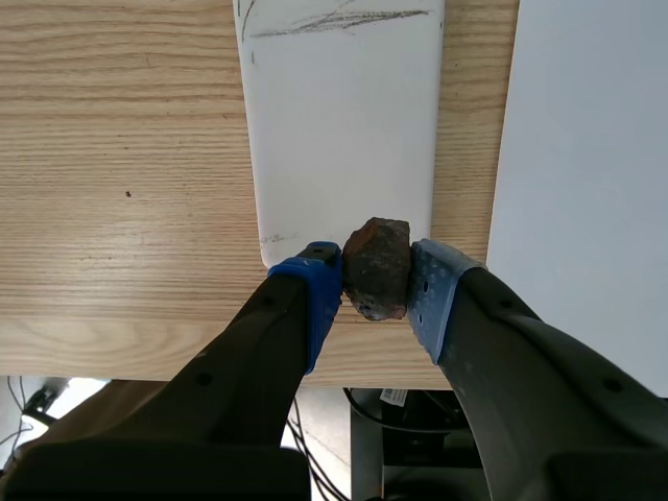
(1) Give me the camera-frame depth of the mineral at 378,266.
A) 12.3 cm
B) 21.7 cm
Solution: A)
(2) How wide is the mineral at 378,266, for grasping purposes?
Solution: 2.1 cm
